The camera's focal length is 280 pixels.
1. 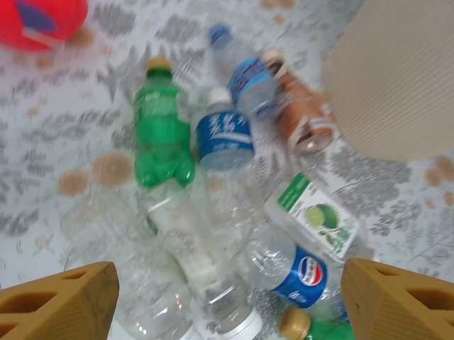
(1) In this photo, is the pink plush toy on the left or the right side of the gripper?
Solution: left
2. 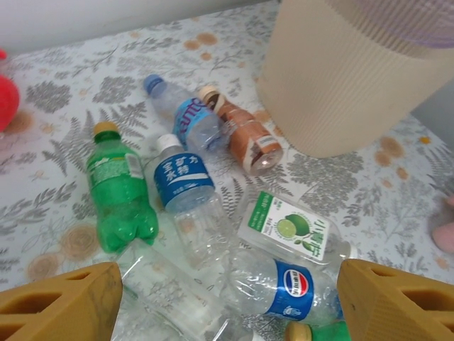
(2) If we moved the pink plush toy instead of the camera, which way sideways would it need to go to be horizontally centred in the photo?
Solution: left
